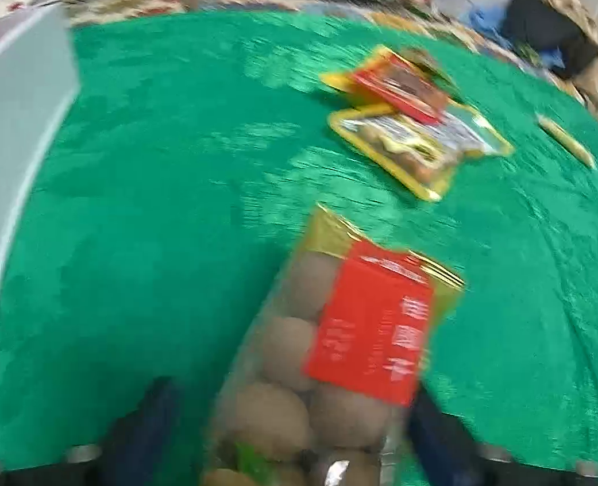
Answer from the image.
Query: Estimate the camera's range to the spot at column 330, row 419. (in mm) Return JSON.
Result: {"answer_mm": 89}
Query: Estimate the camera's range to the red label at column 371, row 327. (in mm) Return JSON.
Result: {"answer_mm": 105}
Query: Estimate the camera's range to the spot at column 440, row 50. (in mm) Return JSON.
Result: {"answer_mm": 456}
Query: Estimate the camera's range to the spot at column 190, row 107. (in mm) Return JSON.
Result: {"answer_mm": 258}
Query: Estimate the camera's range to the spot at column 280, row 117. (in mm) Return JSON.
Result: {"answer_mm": 261}
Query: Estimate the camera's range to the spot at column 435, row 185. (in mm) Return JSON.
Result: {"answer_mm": 219}
